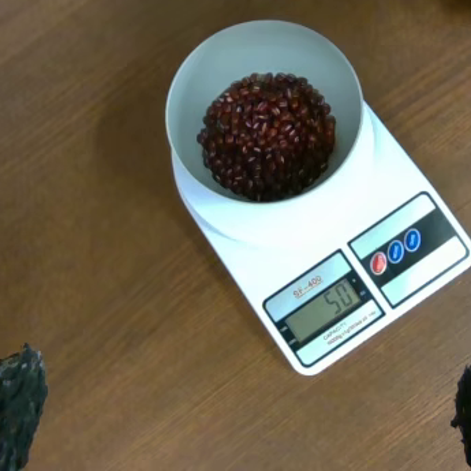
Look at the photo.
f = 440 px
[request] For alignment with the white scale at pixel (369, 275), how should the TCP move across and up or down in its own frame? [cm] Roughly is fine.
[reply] 8 cm right / 10 cm down.
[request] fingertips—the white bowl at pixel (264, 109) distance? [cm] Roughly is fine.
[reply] 23 cm.
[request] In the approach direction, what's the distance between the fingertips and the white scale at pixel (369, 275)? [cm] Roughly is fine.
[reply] 19 cm.
